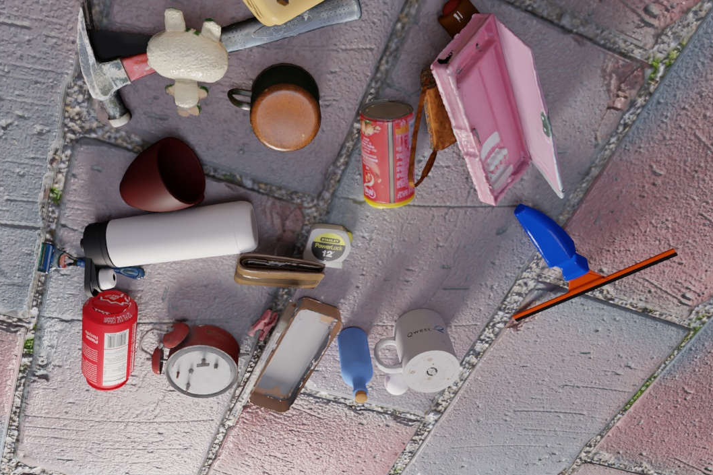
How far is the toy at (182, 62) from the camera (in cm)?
67.4
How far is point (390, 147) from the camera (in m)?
0.745
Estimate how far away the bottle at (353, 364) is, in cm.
92.2
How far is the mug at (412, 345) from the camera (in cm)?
93.6
